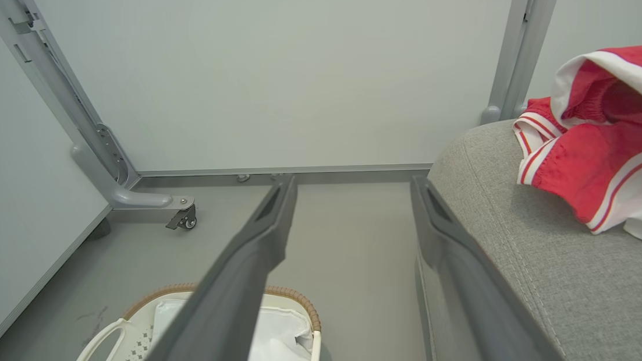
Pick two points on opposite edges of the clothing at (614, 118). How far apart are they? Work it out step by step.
Real size ~ 13.5 cm
Edge pixels: (614, 48), (614, 226)
Apparent size = 226 - 48 = 178 px
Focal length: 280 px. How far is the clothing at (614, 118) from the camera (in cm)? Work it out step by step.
Depth = focal length * real size / apparent size = 280 * 13.5 / 178 = 21.2 cm
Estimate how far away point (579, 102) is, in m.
0.231
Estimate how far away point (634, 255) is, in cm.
20.0
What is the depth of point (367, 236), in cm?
67.3
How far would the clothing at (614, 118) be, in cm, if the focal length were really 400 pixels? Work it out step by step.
Depth = focal length * real size / apparent size = 400 * 13.5 / 178 = 30.3 cm
